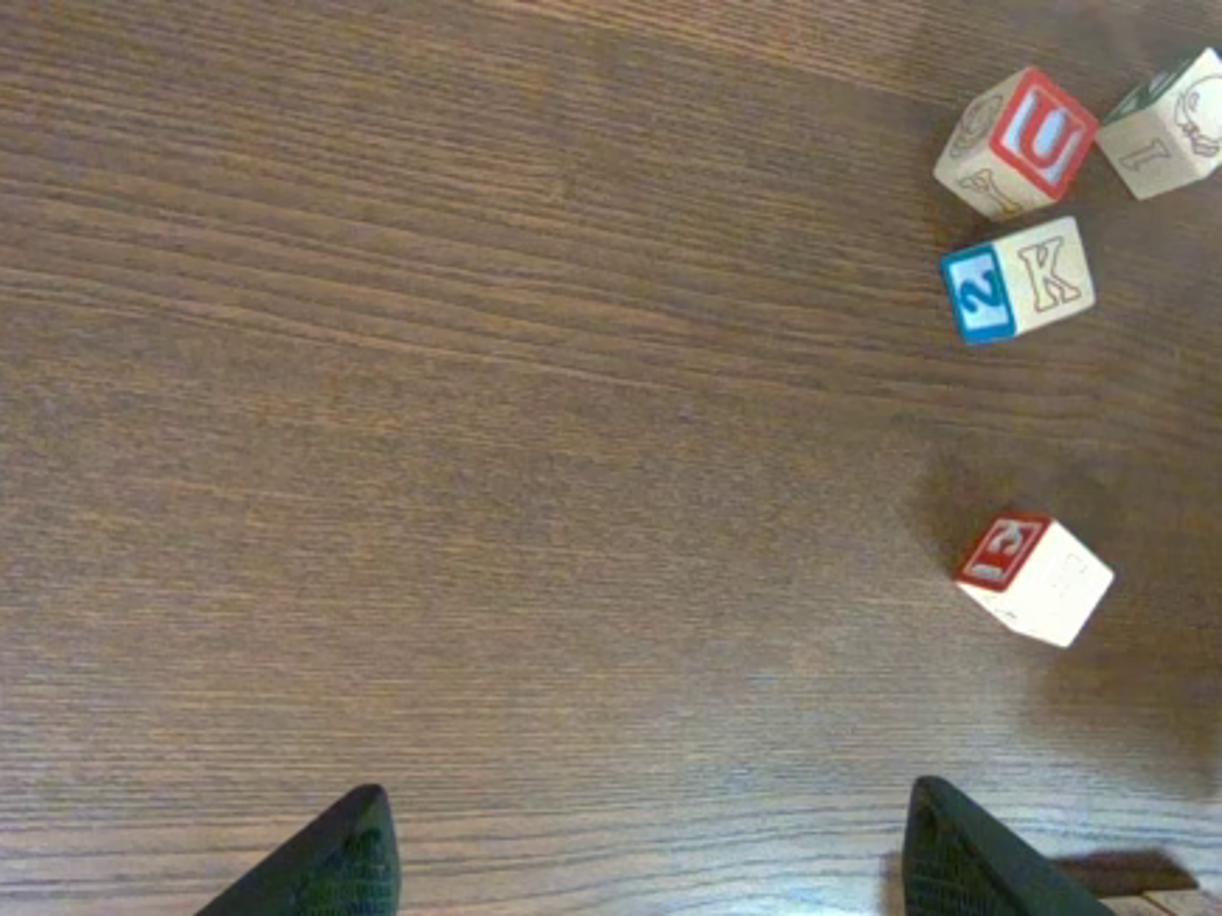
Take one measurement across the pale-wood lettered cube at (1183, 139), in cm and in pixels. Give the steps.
Real size ≈ 3.7 cm
Endpoints: (1145, 82), (1206, 173)
Apparent size = √((1206 − 1145)² + (173 − 82)²) = 110 px
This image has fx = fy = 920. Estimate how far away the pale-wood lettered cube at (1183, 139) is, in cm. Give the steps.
Distance = focal length × real size ÷ apparent size = 920 × 3.7 ÷ 110 = 30.9 cm
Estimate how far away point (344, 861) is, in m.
0.080
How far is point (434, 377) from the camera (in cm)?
26.7
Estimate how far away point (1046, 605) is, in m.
0.289
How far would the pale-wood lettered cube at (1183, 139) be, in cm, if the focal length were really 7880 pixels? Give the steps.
Distance = focal length × real size ÷ apparent size = 7880 × 3.7 ÷ 110 = 265.1 cm
